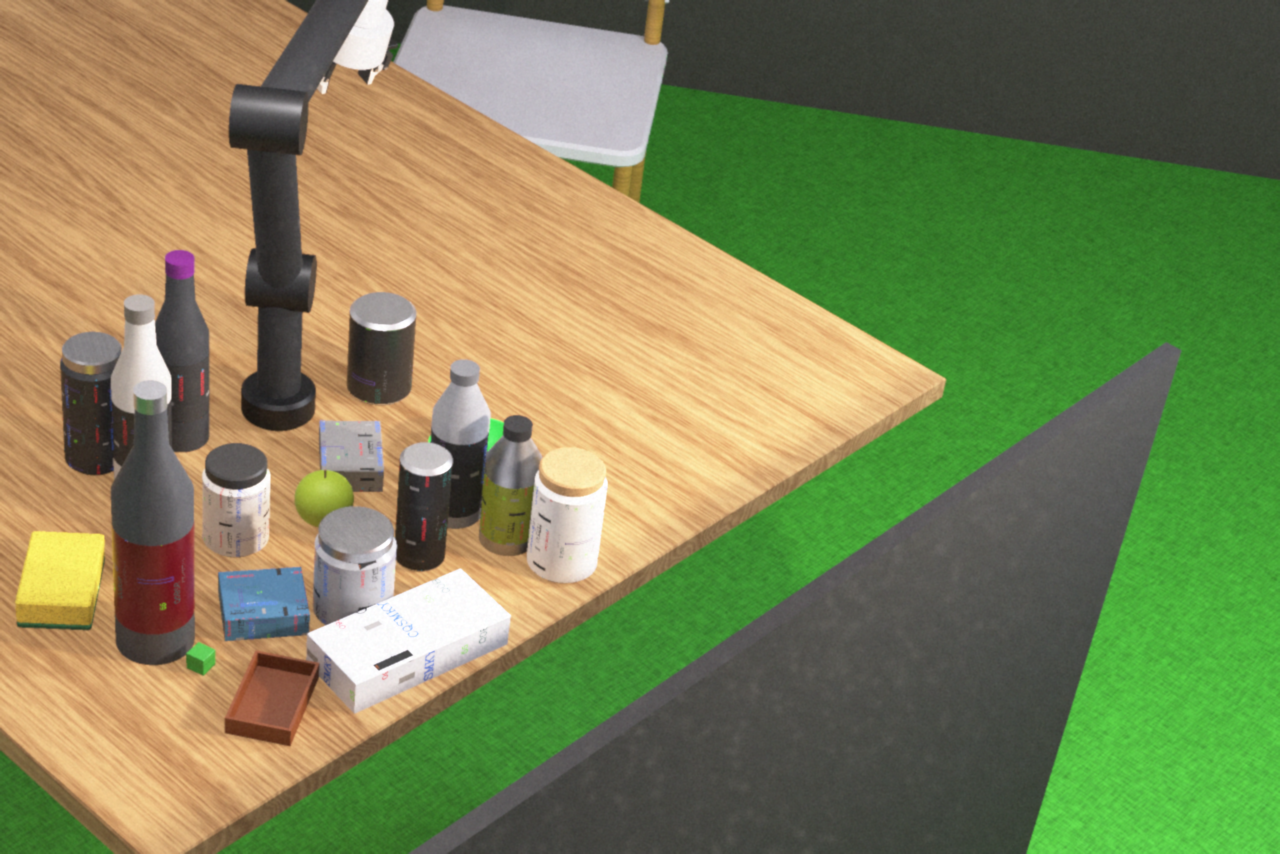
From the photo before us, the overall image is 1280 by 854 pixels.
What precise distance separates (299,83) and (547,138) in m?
1.380

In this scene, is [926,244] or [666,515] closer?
[666,515]

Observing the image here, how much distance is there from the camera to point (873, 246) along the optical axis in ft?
14.245

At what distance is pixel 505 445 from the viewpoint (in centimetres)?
231.7

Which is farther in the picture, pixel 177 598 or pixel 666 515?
pixel 666 515

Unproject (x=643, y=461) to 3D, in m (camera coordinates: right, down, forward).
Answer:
(0.004, 0.039, 2.538)

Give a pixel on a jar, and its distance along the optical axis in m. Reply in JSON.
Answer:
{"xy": [235, 500], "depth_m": 2.278}

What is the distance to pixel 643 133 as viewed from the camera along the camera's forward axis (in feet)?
11.983

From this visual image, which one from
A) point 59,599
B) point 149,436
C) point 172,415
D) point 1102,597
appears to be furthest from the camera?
point 1102,597

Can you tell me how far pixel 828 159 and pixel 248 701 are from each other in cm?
267.1

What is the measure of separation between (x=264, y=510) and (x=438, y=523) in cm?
17.8

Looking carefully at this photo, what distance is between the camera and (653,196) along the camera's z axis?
440.0 cm

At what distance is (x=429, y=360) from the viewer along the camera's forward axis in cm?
264.7

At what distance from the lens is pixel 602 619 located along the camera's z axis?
3.393 metres

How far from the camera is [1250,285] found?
14.377 feet

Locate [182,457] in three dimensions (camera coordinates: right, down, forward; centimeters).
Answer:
(-49.4, 3.3, 245.2)

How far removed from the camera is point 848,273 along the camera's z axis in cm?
425.4

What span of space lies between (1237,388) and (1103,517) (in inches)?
63.91
